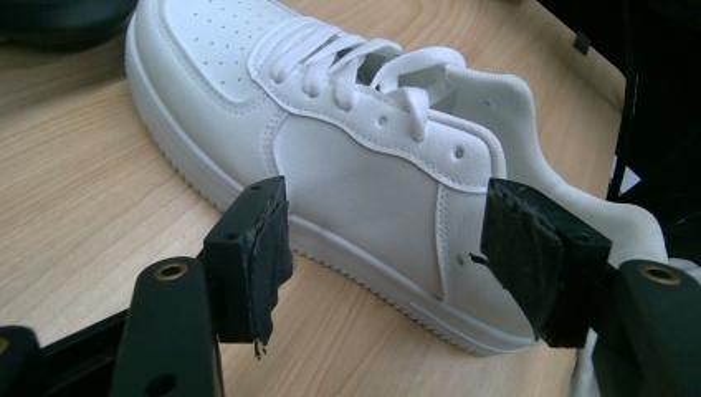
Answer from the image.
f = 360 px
In terms of distance to the camera, between the spot at pixel 33,283 and the spot at pixel 366,305 the larger belongs to the spot at pixel 366,305.
The depth at the spot at pixel 510,239 is 0.091 metres.
In the comparison between the spot at pixel 417,265 and the spot at pixel 166,162, the closer to the camera is the spot at pixel 417,265.
The distance from the spot at pixel 366,305 to the spot at pixel 510,239 is 0.116 metres.
Measured from the camera, the spot at pixel 486,358 is 0.205 metres away.
